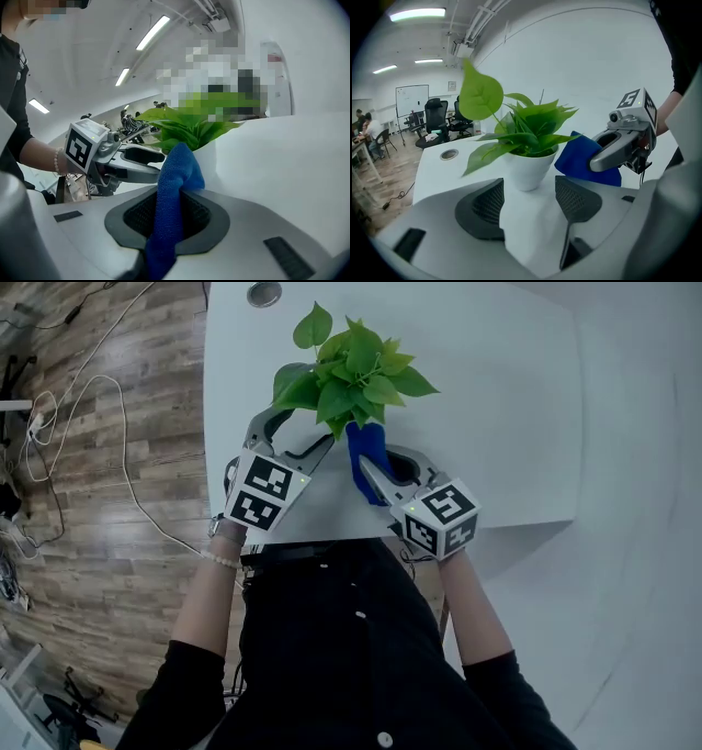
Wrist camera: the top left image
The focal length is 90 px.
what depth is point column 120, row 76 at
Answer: About 2.86 m from the camera.
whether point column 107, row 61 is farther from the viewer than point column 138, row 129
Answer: Yes
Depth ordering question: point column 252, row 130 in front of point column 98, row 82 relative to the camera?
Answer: Yes
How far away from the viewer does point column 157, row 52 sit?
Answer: Close to 3.09 m.
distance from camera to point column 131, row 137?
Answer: 1.92 m, roughly.
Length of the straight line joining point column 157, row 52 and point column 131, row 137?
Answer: approx 3.89 m
